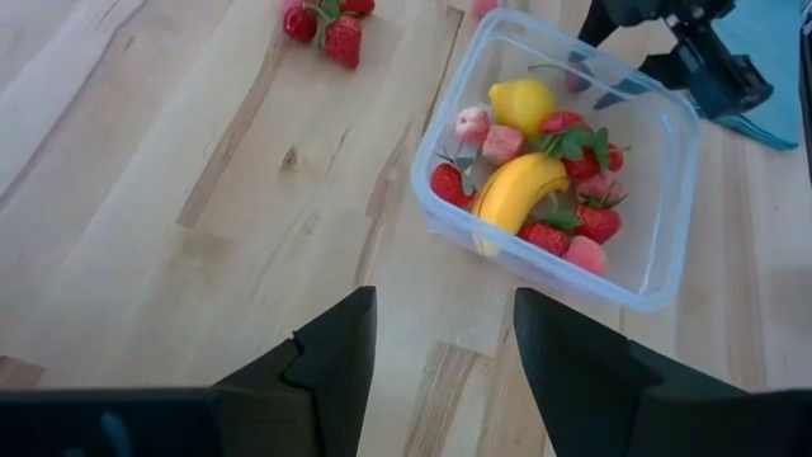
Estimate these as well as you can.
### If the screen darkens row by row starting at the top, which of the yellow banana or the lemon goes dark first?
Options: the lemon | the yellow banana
the lemon

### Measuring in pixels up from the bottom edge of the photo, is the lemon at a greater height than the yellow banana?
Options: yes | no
yes

